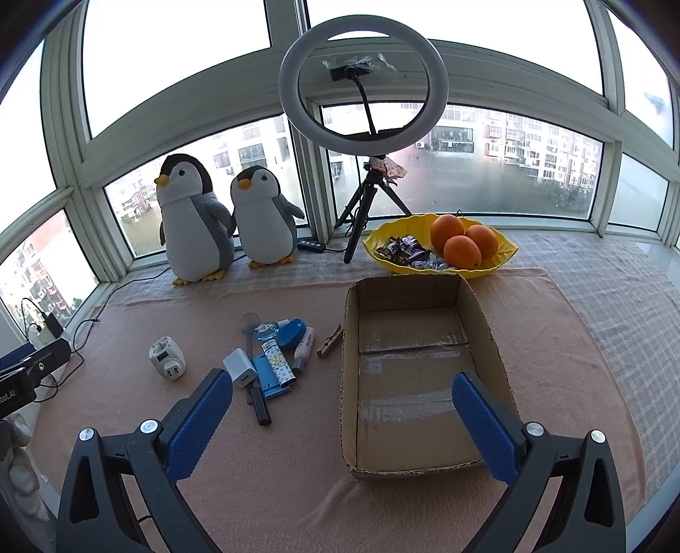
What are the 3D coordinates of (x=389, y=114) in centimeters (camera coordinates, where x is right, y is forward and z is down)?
(10.5, 45.4, -38.4)

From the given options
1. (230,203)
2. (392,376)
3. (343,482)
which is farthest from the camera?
(230,203)

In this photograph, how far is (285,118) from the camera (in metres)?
0.461

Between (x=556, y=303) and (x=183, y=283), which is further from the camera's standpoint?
(x=183, y=283)

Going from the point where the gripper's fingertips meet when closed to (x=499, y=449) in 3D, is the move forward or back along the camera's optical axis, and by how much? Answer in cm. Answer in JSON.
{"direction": "back", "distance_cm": 6.6}

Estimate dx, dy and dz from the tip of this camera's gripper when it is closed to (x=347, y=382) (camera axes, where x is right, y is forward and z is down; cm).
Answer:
(0.6, 12.9, 5.3)

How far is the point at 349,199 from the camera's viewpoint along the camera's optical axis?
583 mm

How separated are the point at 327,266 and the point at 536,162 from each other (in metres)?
0.614

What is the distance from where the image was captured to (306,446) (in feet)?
0.845

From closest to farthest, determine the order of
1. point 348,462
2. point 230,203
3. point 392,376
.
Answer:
point 348,462 < point 392,376 < point 230,203

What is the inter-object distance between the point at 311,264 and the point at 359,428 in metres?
0.355

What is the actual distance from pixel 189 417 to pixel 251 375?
0.271m

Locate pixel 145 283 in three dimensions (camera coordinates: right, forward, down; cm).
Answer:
(-55.1, 59.7, -3.2)

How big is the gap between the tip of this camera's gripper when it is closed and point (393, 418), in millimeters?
180

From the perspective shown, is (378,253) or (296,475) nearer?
(296,475)

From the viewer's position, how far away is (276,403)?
0.304m

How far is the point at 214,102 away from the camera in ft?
1.221

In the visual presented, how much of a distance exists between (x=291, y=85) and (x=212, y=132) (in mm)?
278

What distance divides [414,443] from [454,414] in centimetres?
5.7

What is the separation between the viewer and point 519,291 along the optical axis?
395mm

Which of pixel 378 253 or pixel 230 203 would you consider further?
pixel 230 203

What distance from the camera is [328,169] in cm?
52.7

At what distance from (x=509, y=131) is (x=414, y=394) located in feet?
2.038

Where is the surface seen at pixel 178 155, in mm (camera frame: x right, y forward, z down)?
(-348, 428, -300)

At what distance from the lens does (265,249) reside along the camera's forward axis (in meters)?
0.526

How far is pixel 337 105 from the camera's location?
43.4cm

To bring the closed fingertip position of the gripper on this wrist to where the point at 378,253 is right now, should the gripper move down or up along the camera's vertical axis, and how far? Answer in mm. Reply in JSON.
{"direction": "up", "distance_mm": 113}
